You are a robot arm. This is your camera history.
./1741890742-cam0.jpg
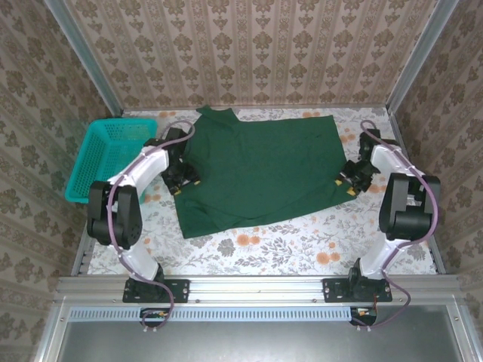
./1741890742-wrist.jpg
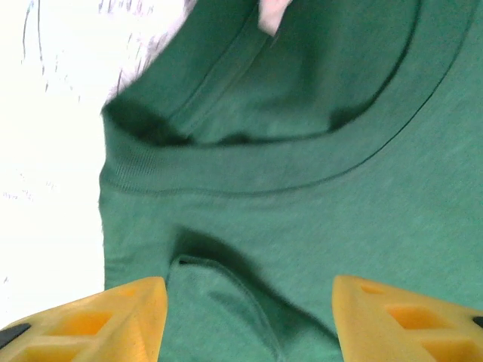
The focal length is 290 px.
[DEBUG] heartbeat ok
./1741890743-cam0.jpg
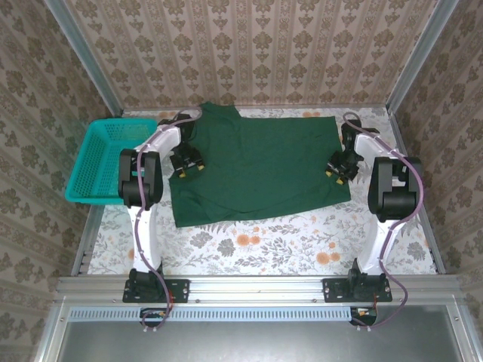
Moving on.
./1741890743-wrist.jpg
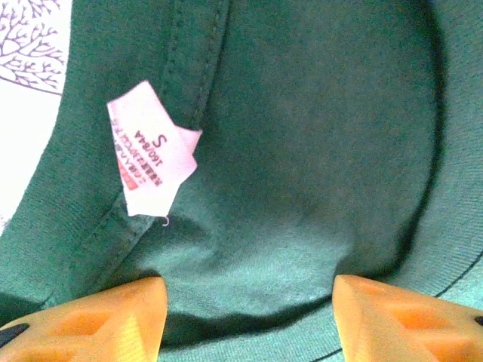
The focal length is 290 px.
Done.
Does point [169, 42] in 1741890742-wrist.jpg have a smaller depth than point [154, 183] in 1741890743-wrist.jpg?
no
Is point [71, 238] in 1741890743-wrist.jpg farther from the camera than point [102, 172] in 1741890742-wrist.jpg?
no
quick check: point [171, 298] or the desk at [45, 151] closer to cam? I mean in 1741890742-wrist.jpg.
desk at [45, 151]
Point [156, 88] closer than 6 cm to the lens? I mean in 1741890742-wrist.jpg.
no
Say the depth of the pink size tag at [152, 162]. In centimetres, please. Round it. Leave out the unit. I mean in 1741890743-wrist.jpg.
7
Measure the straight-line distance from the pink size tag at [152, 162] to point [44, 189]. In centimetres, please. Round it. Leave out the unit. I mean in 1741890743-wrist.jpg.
3
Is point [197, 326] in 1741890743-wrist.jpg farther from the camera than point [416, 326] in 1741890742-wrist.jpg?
yes
